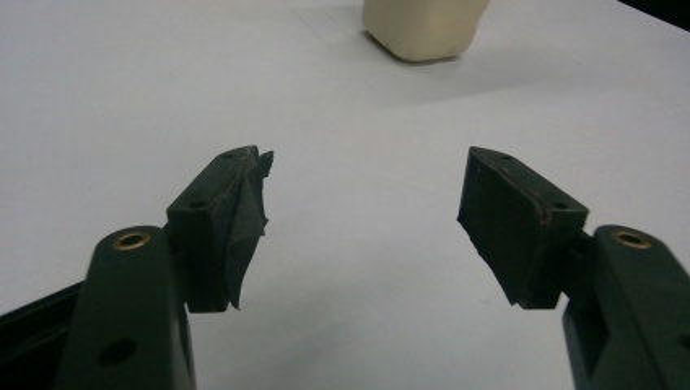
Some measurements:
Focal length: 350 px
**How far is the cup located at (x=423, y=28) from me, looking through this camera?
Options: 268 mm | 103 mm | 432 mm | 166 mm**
268 mm

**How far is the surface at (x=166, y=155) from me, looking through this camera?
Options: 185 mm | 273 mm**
185 mm

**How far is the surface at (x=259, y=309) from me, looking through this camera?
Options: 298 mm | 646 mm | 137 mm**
137 mm

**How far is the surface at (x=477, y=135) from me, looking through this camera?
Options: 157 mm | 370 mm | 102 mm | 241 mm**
241 mm

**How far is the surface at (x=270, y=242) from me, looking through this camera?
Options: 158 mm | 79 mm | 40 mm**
158 mm

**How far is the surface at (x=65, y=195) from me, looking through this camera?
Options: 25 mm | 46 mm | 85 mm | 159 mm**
159 mm

